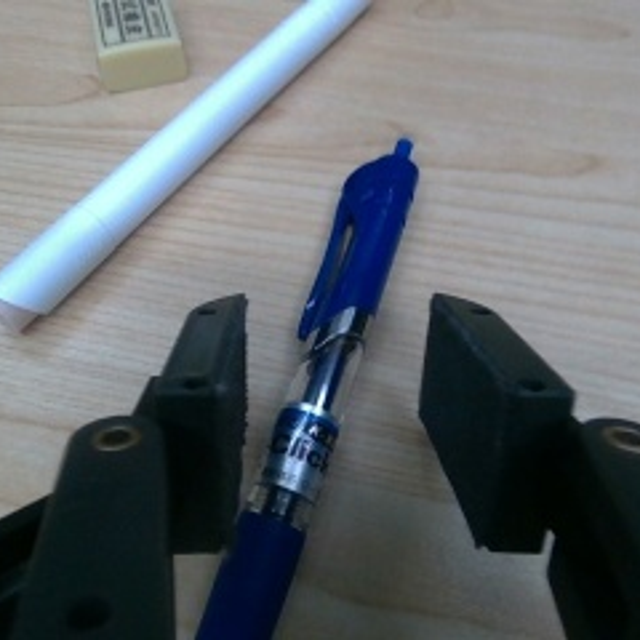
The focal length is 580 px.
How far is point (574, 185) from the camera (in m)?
0.144
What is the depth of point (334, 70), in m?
0.165
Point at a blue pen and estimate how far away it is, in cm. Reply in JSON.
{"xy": [257, 566], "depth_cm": 9.0}
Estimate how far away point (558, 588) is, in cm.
7.0
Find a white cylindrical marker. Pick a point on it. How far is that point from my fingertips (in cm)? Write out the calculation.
Where the fingertips would meet: pixel (325, 353), depth ≈ 11.2 cm
White cylindrical marker: pixel (38, 278), depth ≈ 11.6 cm
Forward = object depth − fingertip depth = 11.6 − 11.2 = 0.4 cm
Right of the fingertips ≈ -5.7 cm
Down from the fingertips ≈ -1.5 cm
Total distance = √(forward² + right² + down²) = √(0.4² + (-5.7)² + (-1.5)²) = 5.9 cm
